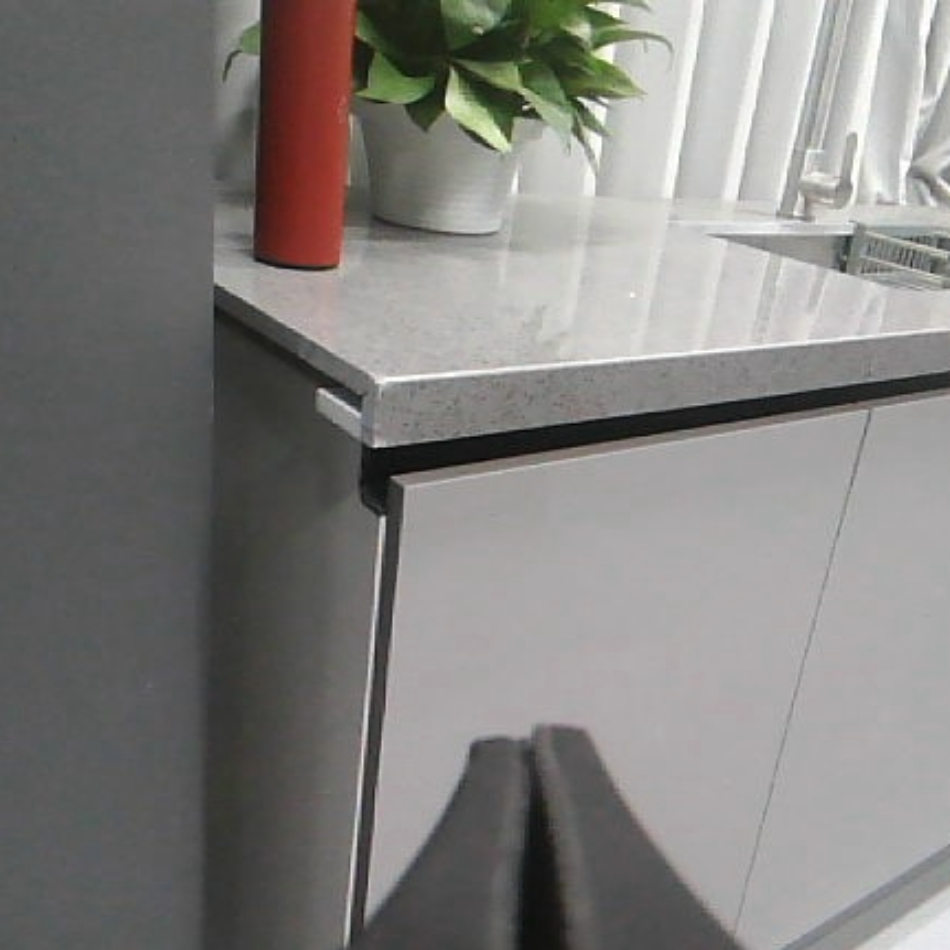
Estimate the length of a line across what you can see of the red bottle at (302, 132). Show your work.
Physical span ~ 6.3 cm
Endpoints: (260, 131), (348, 135)
Span in the image = sqrt((348 - 260)**2 + (135 - 131)**2) = 88 px
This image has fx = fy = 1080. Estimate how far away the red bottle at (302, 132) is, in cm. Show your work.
Distance = focal length * physical span / span in the image = 1080 * 6.3 / 88 = 77.3 cm
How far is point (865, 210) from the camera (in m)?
1.792
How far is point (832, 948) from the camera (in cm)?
137.9
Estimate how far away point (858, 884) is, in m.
1.355
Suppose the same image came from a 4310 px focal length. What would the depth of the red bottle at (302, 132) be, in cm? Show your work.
Distance = focal length * physical span / span in the image = 4310 * 6.3 / 88 = 308.6 cm
